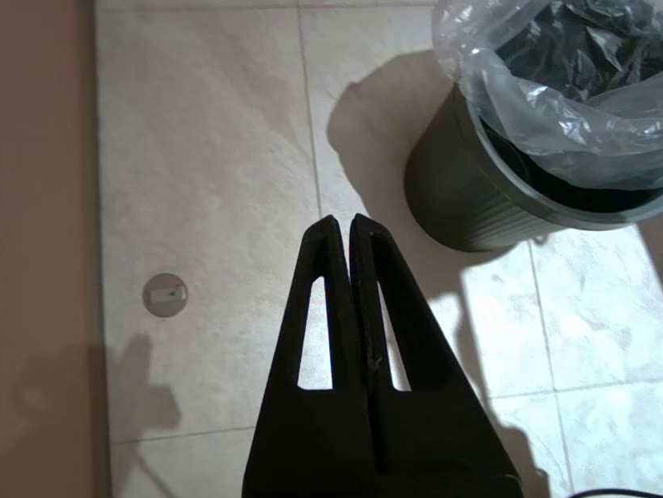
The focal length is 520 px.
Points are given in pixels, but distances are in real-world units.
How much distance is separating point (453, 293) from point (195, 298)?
0.363 m

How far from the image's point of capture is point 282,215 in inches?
28.94

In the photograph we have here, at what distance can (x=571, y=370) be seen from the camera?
2.484 ft

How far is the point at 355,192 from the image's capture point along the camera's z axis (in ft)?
2.495

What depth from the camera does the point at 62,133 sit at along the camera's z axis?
60.2 centimetres

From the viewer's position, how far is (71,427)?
0.543 meters

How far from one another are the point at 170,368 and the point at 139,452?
0.365ft

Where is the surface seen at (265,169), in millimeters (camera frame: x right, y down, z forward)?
(-101, -115, 745)

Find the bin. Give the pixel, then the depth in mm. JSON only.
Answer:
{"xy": [466, 195], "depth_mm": 588}

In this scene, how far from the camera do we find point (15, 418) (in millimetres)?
506

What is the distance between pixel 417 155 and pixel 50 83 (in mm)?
470

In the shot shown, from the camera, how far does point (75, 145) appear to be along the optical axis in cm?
60.9

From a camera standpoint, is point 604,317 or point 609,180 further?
point 604,317

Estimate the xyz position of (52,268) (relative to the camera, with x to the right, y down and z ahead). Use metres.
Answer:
(-0.316, 0.021, 0.557)

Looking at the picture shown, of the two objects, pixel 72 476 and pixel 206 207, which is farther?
pixel 206 207

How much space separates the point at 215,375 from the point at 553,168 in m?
0.472

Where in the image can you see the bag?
[618, 115]

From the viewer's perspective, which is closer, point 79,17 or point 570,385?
point 79,17

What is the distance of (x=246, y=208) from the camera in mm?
728
